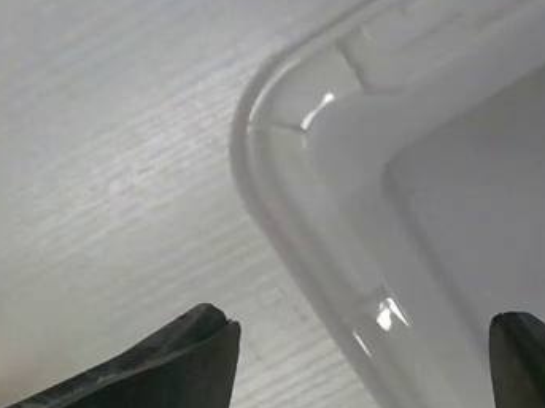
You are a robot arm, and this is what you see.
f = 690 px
Prompt: What's the camera's distance to the white lid @ (331, 262)? Roughly is fine.
Response: 0.22 meters

Prompt: Tell me which of the surface at (200, 356) and the surface at (466, 164) sits nearer to the lens.
Response: the surface at (200, 356)

Prompt: Compute the norm of the vector from the surface at (121, 67) to the white lid @ (331, 262). Roughly is fine.
Response: 0.09 meters

Prompt: Please tell me the depth of the surface at (70, 96) as seen from the camera. Roughly is fine.
Response: 0.22 meters

Prompt: Straight-line distance, the surface at (458, 56) to the surface at (200, 356)? Roughly is fine.
Response: 0.12 meters

Prompt: Give the depth of the surface at (121, 67) relative to the camera. Roughly is fine.
Response: 0.22 meters

